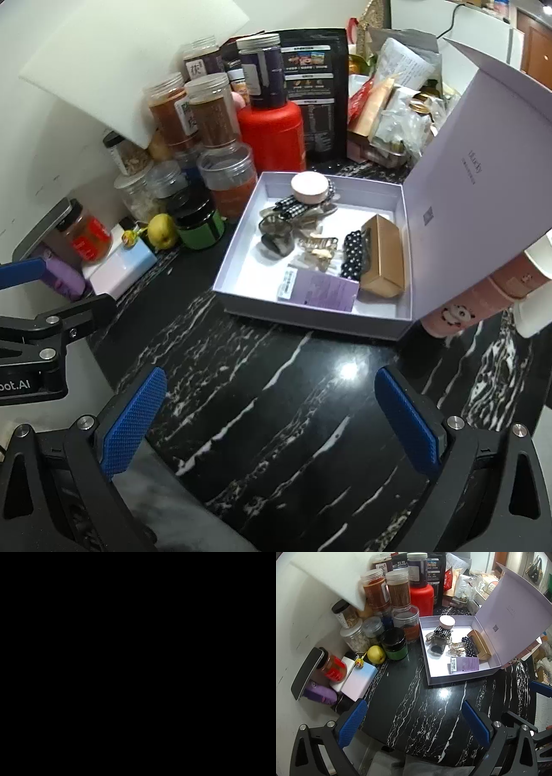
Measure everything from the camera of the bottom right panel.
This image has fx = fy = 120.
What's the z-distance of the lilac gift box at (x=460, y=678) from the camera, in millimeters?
Close to 302 millimeters.

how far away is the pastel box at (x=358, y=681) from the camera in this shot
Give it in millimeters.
About 301 millimeters from the camera.

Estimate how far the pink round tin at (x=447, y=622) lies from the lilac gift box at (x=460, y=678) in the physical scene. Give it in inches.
6.8 inches

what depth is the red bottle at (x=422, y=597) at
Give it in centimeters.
30.9 centimeters.

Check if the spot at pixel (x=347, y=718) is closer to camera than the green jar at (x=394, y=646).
Yes

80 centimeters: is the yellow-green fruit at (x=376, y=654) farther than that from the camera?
No

